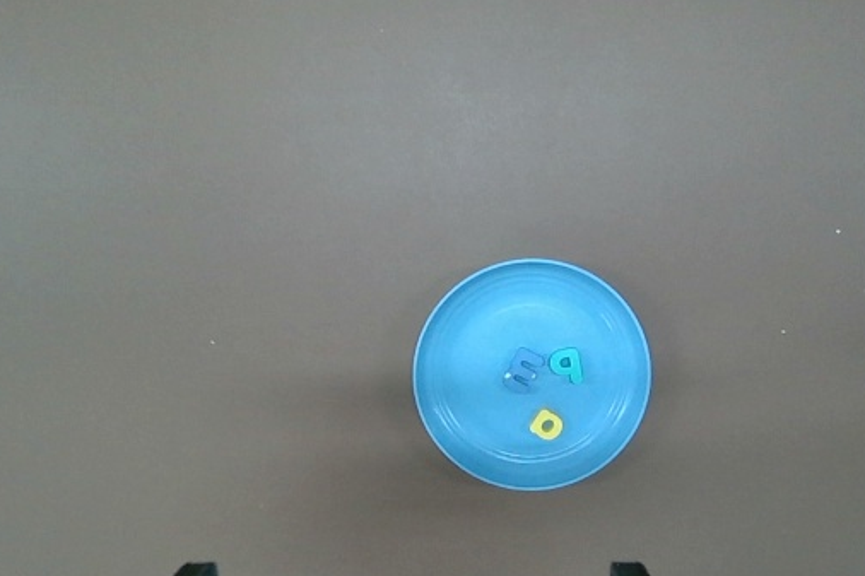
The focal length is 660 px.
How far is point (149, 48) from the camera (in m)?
0.55
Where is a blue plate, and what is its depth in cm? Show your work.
Position in the image: (530, 352)
Opposite edges: (414, 375), (650, 375)
Span in the image = 650 − 414 = 236 px
Physical span ≈ 19.6 cm
Distance from the camera = focal length × physical span ÷ span in the image = 660 × 19.6 ÷ 236 = 54.8 cm
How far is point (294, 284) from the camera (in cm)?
57.4
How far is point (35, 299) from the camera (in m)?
0.59
